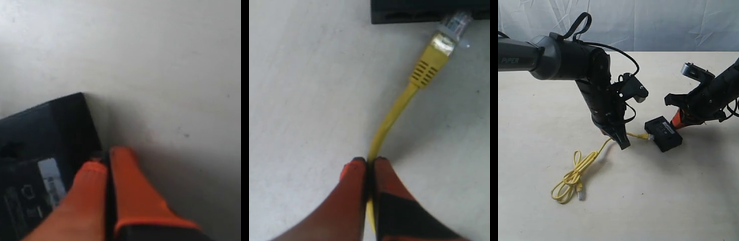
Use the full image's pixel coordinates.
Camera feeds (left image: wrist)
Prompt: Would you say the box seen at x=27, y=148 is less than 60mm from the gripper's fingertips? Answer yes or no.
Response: Yes.

